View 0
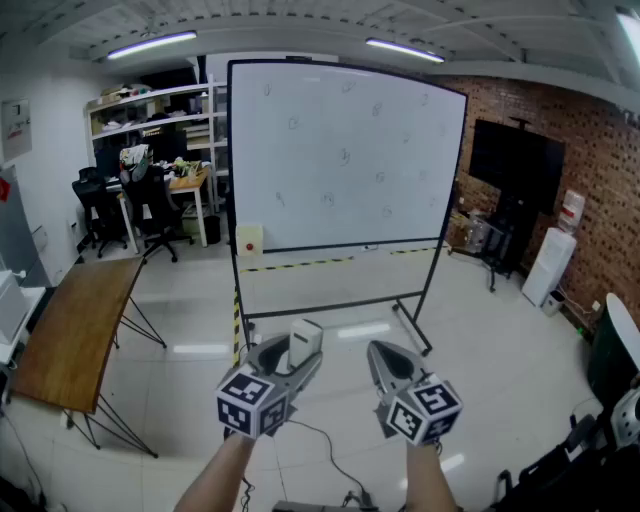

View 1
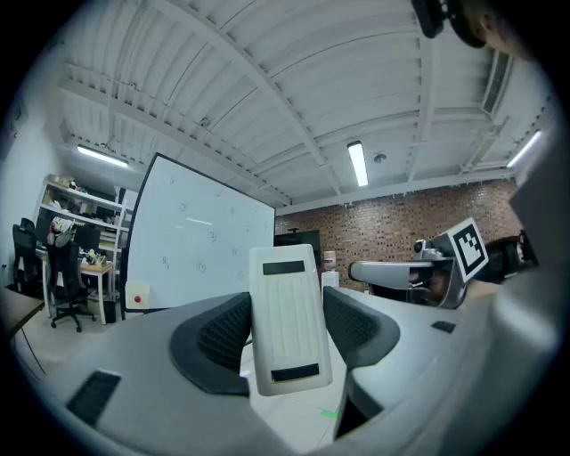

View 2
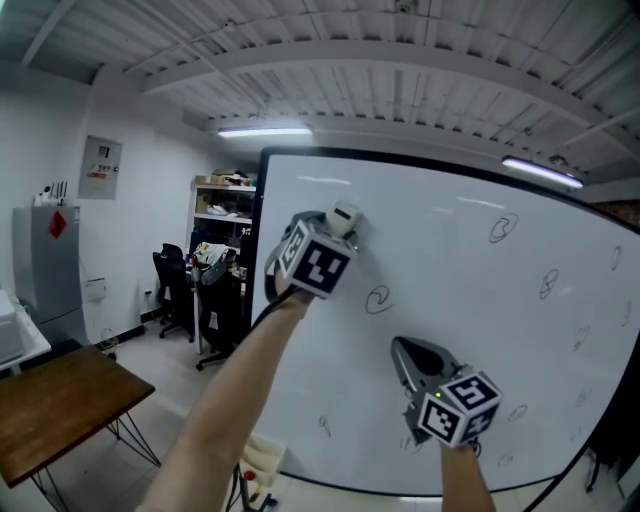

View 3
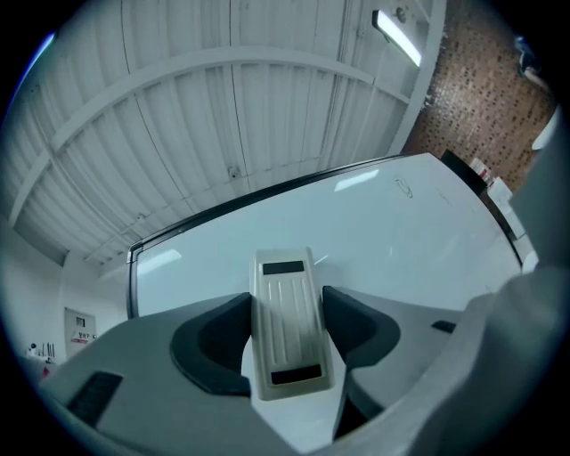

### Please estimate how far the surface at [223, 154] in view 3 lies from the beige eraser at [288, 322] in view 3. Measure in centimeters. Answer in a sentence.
My estimate is 142 centimetres.

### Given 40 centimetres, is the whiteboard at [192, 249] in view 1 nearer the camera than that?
nope

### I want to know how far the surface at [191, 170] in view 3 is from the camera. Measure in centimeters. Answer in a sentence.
The camera is 106 centimetres from the surface at [191, 170] in view 3.

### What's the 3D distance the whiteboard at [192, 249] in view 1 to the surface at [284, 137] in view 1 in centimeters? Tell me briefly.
Just about 191 centimetres.

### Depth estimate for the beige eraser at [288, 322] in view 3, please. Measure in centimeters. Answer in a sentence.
Its depth is about 7 centimetres.

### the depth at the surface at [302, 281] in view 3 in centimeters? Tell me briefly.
Estimated at 9 centimetres.

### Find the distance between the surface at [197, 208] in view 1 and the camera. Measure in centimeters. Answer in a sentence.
The camera is 78 centimetres from the surface at [197, 208] in view 1.

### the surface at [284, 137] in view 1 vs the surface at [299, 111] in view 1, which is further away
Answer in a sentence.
That would be the surface at [284, 137] in view 1.

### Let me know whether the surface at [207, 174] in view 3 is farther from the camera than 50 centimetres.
yep

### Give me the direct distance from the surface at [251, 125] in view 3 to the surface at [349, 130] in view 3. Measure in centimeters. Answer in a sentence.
I'd say 142 centimetres.

